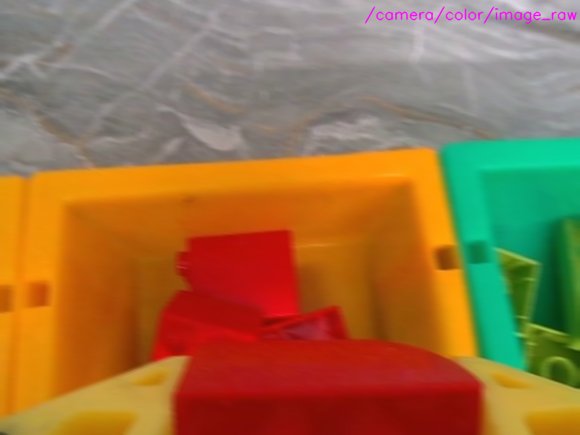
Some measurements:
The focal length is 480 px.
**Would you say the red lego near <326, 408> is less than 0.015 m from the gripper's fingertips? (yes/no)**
No

